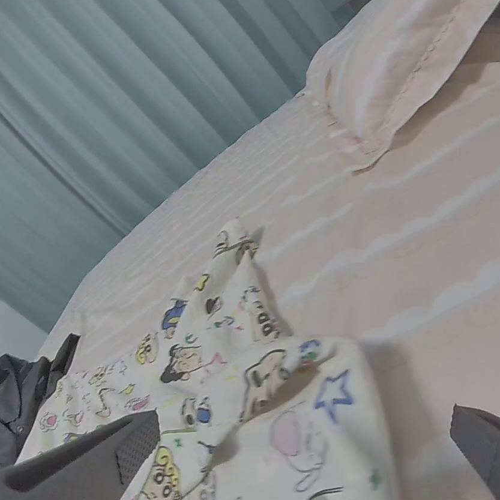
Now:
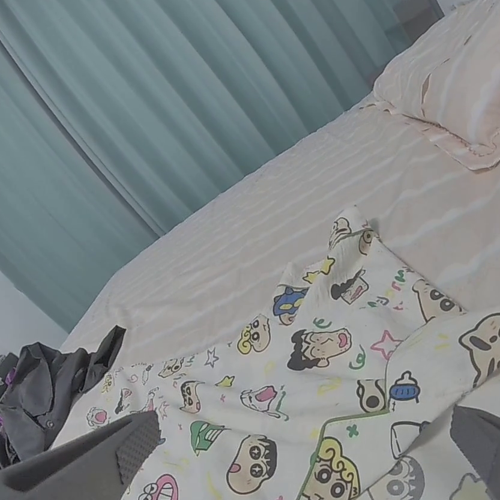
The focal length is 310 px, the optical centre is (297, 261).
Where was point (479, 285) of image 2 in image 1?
[309, 308]
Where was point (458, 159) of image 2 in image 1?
[345, 158]
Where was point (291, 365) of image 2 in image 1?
[162, 377]
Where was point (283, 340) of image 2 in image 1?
[164, 353]
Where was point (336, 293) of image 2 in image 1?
[210, 307]
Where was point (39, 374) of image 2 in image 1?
[8, 383]
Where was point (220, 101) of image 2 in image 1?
[170, 97]
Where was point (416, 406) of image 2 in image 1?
[207, 430]
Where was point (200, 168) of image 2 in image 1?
[156, 166]
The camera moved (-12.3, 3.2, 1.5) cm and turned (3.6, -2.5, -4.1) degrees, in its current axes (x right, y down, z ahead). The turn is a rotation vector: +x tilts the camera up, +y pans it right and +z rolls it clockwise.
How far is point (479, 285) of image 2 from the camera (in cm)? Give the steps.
Same point in image 1: (309, 308)
Lens distortion: too large to triangulate
Estimated depth ~ 21.5 cm
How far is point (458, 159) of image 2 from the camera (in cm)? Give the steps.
Same point in image 1: (345, 158)
Lens distortion: too large to triangulate
Estimated depth ~ 35.8 cm
